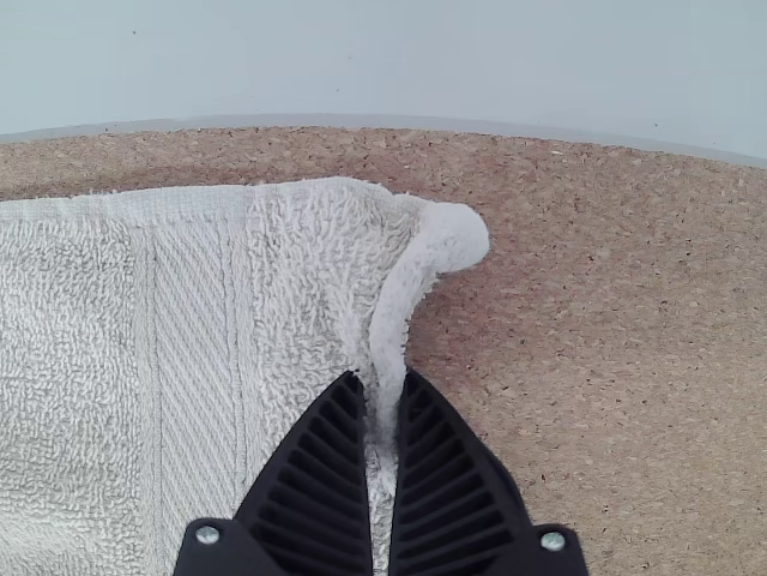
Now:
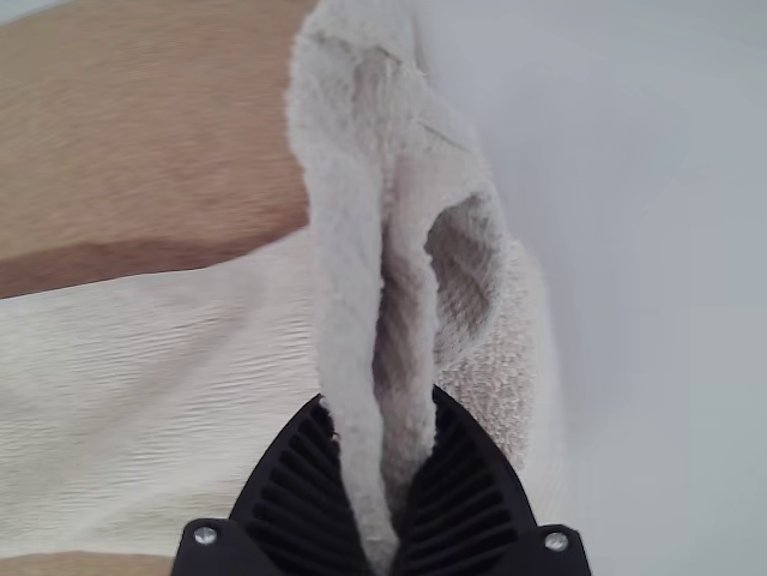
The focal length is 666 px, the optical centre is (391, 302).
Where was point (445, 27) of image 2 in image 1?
out of view
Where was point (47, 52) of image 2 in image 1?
[532, 266]
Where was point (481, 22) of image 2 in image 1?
out of view
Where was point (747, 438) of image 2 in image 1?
out of view
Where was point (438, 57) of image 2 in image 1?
out of view
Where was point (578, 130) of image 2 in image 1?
out of view
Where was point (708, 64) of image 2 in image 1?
out of view
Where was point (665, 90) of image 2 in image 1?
out of view
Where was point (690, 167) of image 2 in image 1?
out of view
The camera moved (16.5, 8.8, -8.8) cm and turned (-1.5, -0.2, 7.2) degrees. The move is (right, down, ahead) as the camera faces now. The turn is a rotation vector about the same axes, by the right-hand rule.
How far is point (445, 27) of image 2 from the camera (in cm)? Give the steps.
Same point in image 1: out of view, so can't triangulate
Depth by eye ≈ 21.2 cm
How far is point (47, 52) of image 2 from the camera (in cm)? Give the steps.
Same point in image 1: (532, 266)
Lens distortion: too large to triangulate
Depth by eye ≈ 21.2 cm
